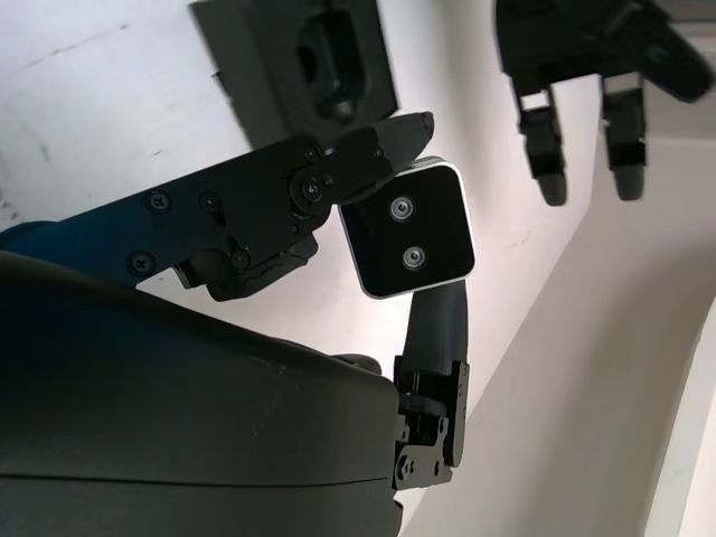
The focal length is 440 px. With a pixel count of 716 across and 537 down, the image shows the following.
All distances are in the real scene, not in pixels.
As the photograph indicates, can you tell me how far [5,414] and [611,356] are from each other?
859mm

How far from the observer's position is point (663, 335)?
0.758 meters

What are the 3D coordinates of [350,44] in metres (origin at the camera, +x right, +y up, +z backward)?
(-0.009, 0.118, -0.229)

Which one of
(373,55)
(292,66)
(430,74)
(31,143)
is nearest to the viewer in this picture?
(31,143)

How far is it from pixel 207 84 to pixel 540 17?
199 millimetres

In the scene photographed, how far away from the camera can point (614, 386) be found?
72.5 centimetres

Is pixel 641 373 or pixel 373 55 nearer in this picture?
pixel 373 55

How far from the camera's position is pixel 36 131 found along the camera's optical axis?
163 millimetres

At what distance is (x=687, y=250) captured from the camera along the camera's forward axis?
841 millimetres

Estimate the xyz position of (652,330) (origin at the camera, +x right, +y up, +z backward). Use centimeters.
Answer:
(50.2, -10.7, -76.7)

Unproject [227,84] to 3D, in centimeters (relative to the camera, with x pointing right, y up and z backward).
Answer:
(-6.8, 9.0, -21.2)

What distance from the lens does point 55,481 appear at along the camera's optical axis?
47 millimetres

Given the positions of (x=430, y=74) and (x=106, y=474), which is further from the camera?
(x=430, y=74)

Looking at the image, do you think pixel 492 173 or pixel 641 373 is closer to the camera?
pixel 492 173

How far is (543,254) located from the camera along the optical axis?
713 mm

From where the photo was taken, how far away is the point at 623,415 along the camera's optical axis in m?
0.696

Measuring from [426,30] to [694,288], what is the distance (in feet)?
2.471

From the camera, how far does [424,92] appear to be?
1.133 feet

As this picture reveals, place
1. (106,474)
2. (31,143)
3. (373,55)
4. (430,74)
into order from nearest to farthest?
(106,474)
(31,143)
(373,55)
(430,74)

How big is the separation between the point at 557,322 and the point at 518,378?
0.136 meters

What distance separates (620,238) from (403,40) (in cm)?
76.8

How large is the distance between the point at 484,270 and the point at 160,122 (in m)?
0.422

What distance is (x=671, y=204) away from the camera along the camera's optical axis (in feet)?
2.991
